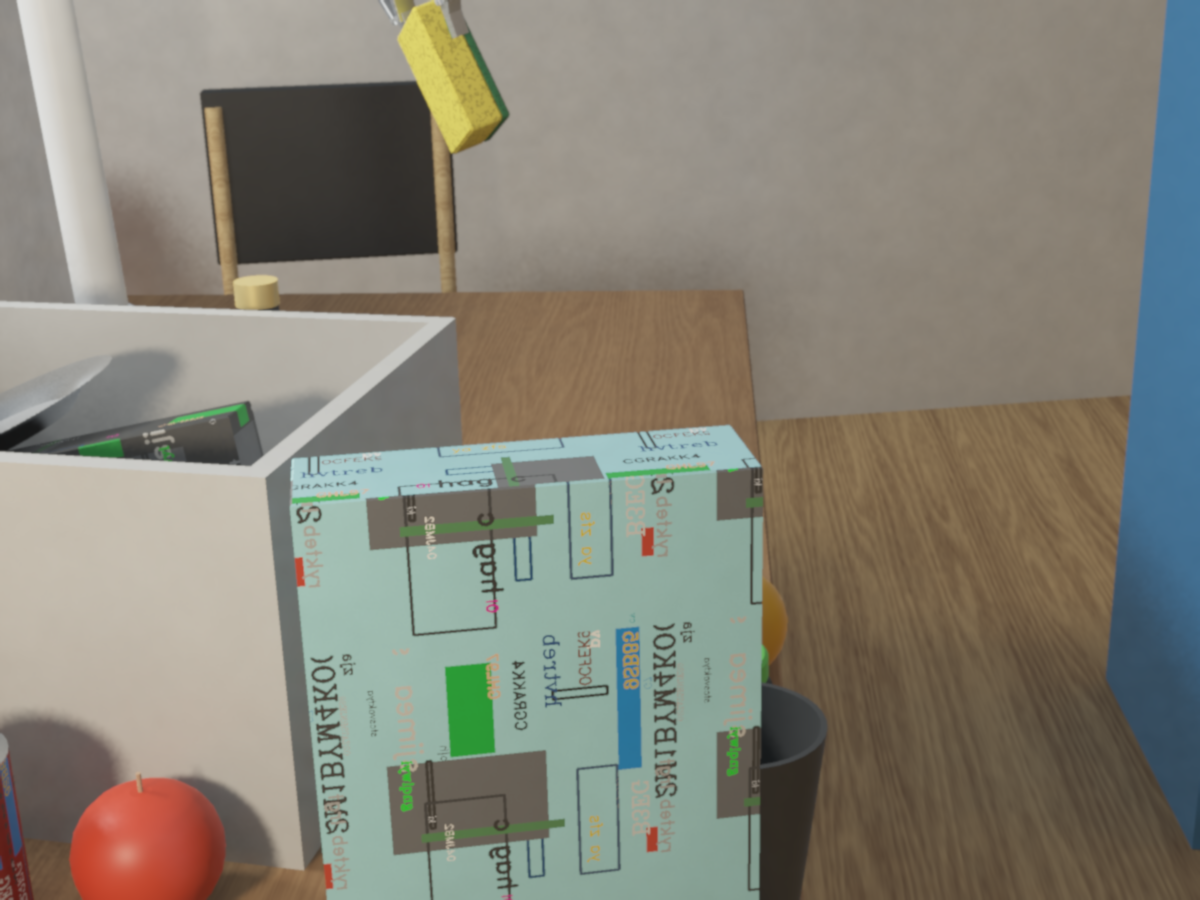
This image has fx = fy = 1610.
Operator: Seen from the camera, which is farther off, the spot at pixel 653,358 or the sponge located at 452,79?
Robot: spot at pixel 653,358
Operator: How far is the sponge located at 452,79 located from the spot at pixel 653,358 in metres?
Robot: 0.605
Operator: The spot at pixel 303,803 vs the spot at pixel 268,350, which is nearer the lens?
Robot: spot at pixel 303,803
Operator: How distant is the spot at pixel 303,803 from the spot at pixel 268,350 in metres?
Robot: 0.347
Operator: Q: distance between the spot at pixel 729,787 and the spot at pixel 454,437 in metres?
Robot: 0.449
